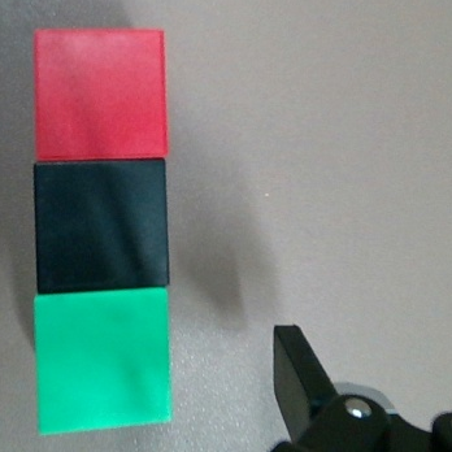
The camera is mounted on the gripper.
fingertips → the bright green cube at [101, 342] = 41 mm
